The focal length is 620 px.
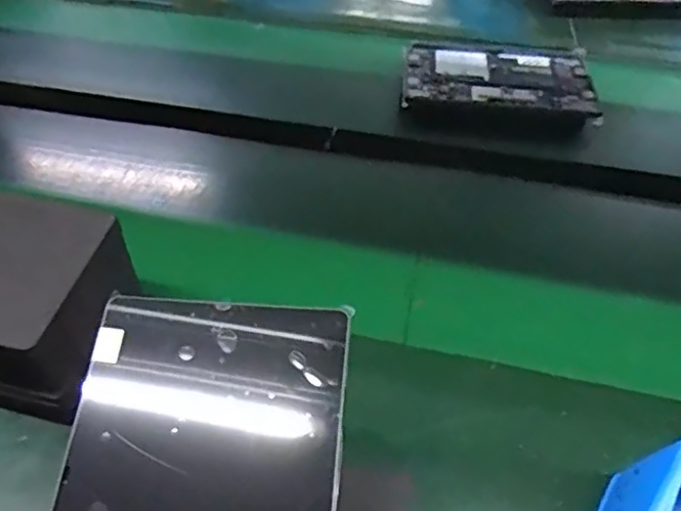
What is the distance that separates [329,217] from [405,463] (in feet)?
1.42

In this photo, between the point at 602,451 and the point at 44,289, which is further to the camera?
the point at 602,451

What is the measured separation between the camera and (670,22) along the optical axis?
1.25m

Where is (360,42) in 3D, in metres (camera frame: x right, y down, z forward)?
(0.031, -0.370, 1.136)

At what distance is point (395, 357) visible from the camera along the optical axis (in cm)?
53.7

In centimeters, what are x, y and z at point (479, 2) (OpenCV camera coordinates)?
(26.2, -48.2, 128.4)

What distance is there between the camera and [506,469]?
0.50 meters

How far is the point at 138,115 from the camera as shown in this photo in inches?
34.65

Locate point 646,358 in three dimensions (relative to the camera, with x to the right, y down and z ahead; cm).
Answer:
(27.5, 9.7, 58.8)

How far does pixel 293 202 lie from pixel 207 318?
45.9cm

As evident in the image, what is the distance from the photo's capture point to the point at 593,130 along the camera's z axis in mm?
854

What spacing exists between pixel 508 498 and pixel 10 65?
3.776 ft

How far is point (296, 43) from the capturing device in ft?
3.69

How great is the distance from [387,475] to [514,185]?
49.0 centimetres

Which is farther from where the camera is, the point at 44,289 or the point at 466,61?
the point at 466,61

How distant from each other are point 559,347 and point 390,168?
33.4cm

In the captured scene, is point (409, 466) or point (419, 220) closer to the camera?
point (409, 466)

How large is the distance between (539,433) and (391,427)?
13.2cm

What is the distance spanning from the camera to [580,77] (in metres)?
0.93

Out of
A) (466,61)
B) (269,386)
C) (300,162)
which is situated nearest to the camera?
(269,386)

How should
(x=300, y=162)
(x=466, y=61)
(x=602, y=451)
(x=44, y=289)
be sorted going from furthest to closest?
(x=466, y=61) → (x=300, y=162) → (x=602, y=451) → (x=44, y=289)

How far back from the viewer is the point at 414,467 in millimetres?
475

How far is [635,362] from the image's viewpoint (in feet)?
1.92
